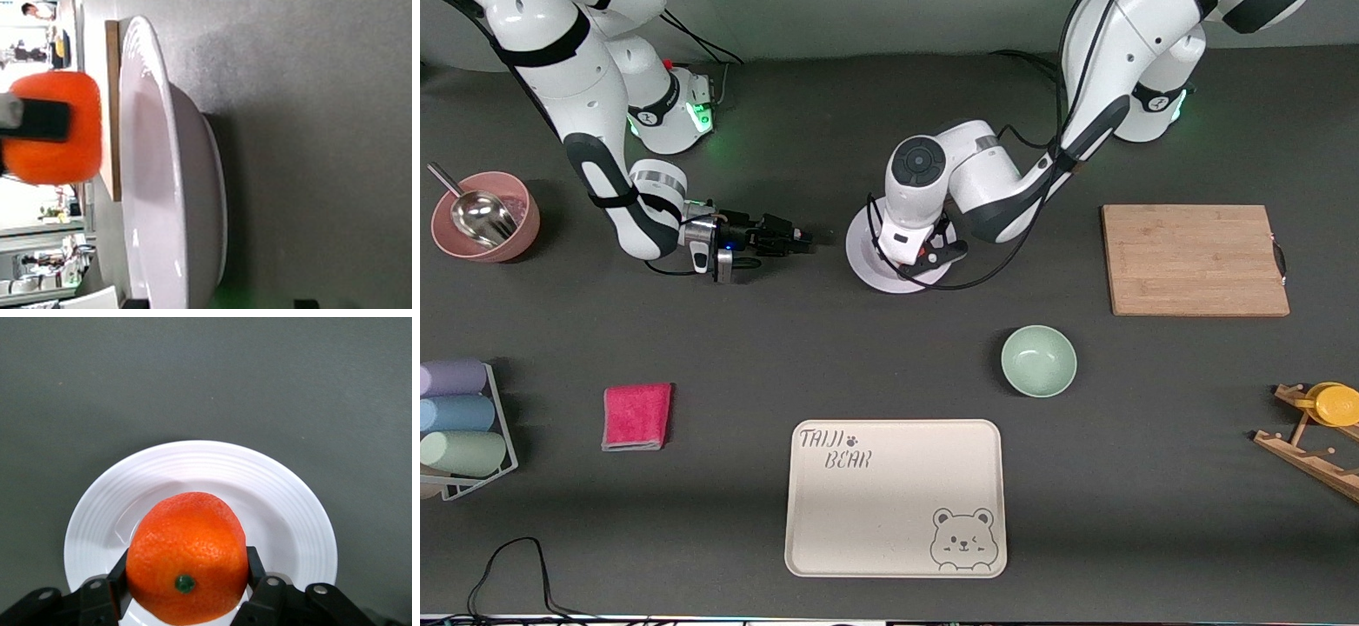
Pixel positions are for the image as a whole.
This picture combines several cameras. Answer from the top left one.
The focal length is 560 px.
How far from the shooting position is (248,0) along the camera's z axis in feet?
0.789

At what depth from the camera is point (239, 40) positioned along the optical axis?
0.254 meters

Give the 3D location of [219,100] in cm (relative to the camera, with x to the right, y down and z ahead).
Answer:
(0.8, -2.8, 29.1)

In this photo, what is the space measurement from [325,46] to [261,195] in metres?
0.085

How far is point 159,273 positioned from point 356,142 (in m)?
0.238

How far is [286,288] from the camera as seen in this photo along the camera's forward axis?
0.217m

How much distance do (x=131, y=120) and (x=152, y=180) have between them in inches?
1.77

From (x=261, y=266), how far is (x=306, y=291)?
0.047 m

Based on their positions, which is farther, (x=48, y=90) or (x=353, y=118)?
(x=48, y=90)

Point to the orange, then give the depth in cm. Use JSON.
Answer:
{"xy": [83, 130], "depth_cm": 35.3}

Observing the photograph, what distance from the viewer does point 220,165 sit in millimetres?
280

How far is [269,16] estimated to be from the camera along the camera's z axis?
0.218 metres

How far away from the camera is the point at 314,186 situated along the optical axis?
18.9cm

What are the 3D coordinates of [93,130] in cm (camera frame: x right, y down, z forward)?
(-7.1, -1.5, 35.7)

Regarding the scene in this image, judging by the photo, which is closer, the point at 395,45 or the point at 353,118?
the point at 395,45

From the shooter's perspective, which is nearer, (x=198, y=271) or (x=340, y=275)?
(x=340, y=275)

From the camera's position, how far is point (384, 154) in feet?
0.481

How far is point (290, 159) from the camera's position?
0.207 metres
